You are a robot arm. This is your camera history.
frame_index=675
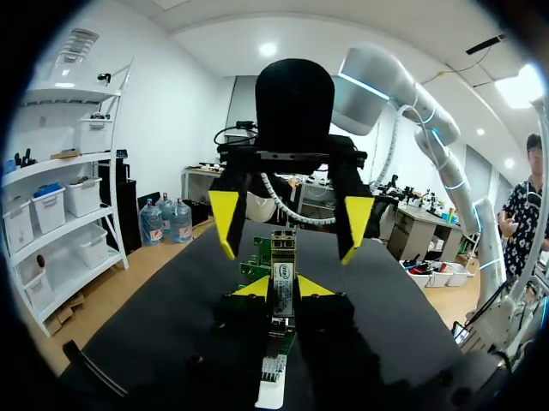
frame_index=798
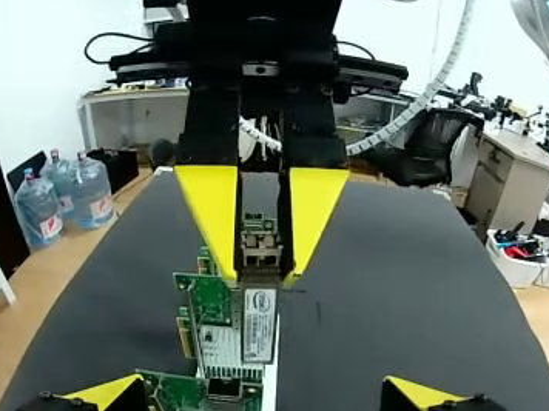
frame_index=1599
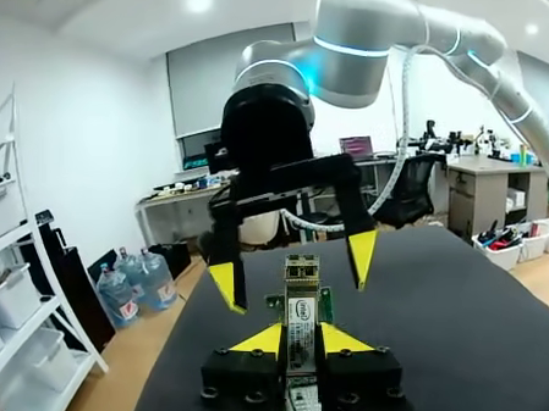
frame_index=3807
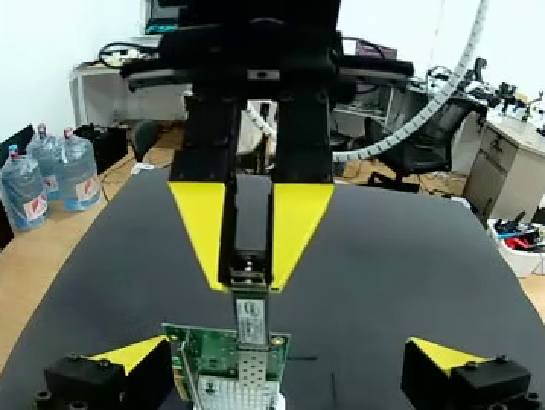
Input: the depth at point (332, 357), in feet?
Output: 1 foot
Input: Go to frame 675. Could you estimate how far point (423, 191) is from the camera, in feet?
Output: 8 feet
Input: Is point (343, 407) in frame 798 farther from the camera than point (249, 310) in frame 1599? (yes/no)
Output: No
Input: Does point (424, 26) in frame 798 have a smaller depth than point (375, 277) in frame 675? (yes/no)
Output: No
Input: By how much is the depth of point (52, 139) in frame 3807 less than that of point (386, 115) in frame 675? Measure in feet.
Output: 3 feet
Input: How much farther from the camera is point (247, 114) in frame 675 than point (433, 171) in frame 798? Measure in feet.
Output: 4 feet
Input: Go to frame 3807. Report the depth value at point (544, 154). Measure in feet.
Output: 5 feet
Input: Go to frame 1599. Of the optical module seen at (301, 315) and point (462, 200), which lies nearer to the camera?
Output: The optical module seen at (301, 315)
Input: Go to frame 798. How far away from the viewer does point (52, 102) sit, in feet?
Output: 7 feet
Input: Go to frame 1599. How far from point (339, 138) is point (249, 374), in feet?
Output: 10 feet
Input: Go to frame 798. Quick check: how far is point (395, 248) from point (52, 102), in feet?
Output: 8 feet
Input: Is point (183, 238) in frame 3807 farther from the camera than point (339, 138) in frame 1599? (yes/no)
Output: No
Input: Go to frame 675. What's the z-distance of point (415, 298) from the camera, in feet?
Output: 1 foot
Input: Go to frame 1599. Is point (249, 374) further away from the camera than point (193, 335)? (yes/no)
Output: No
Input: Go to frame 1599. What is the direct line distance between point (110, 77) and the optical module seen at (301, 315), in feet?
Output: 10 feet
